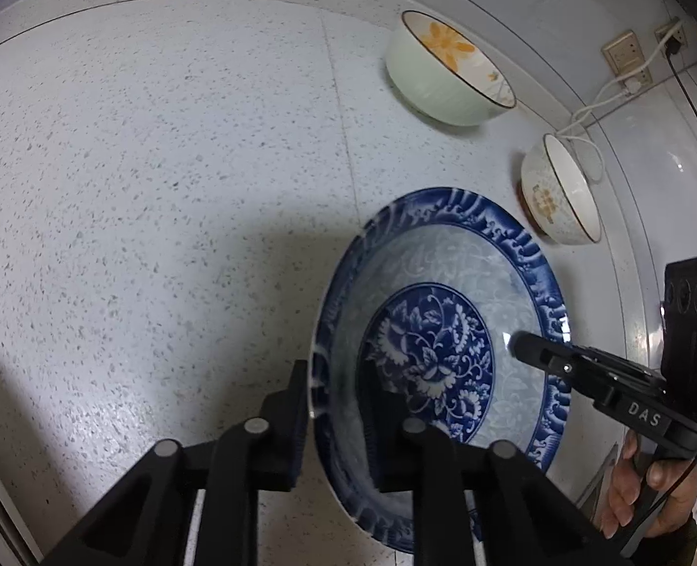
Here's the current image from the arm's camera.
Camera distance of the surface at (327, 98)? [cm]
16.2 centimetres
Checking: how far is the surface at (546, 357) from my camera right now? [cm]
13.6 centimetres
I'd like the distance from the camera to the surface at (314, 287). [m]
0.129 metres
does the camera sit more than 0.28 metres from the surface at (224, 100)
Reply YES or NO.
NO
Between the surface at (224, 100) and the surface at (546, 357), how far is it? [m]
0.227 metres
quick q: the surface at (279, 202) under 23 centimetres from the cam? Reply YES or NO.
YES
